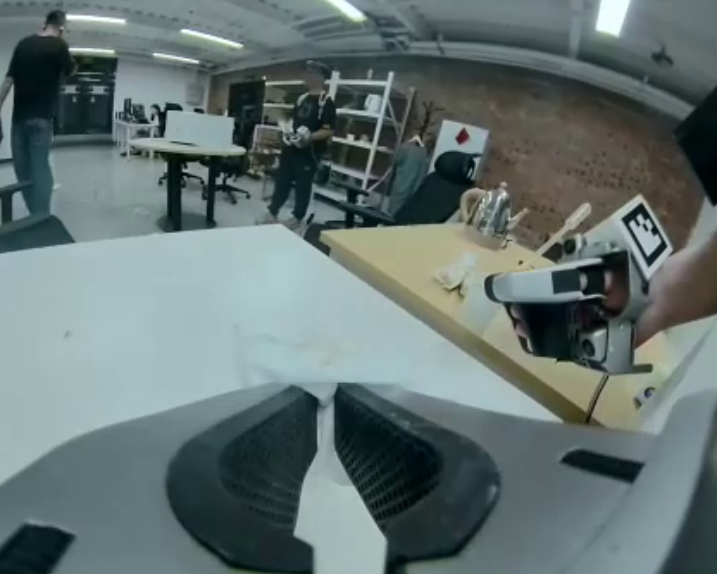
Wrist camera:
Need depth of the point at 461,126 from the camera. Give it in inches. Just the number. 97.8
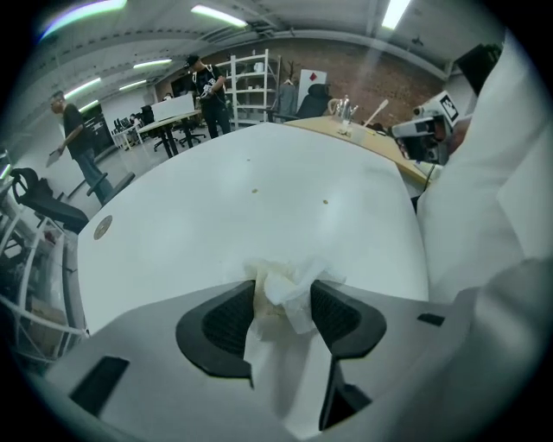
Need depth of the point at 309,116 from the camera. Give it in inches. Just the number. 45.1
